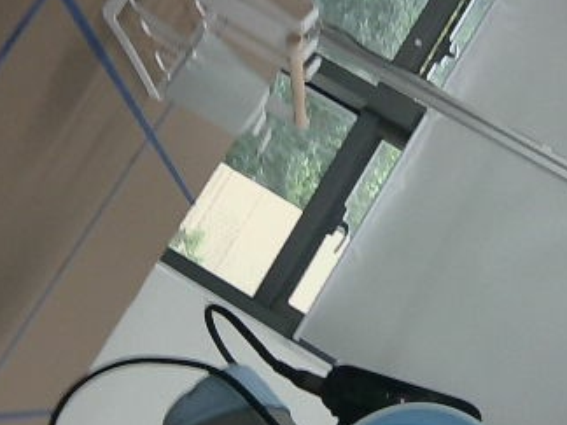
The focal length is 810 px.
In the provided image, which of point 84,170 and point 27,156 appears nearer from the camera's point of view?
point 27,156

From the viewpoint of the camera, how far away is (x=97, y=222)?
1.034 m

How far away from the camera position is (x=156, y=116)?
1.022m

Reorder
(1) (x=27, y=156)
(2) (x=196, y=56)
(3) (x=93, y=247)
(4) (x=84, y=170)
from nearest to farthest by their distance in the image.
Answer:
(2) (x=196, y=56)
(1) (x=27, y=156)
(4) (x=84, y=170)
(3) (x=93, y=247)

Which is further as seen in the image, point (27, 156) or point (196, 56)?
point (27, 156)

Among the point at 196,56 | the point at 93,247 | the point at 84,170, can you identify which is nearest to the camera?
the point at 196,56

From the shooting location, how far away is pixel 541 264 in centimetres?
269.2

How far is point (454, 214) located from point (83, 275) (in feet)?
6.068

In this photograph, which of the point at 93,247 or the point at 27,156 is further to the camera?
the point at 93,247

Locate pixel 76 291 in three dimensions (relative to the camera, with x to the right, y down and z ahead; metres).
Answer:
(-0.275, 0.104, 1.102)

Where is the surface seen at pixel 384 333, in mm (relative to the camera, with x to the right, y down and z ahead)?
(331, 396, 2670)

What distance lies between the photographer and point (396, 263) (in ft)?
8.890

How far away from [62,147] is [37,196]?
0.057 m

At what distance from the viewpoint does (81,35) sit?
2.417ft

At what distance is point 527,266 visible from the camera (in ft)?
8.837

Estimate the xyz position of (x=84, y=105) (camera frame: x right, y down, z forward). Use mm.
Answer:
(-197, -107, 819)

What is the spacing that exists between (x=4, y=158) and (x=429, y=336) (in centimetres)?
211.3

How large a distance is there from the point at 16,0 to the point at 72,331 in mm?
659

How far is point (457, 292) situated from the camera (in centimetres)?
268.5

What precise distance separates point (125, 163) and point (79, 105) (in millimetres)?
205

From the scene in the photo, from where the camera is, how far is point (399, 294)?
269.2cm

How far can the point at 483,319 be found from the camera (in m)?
2.663

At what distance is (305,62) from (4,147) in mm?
292
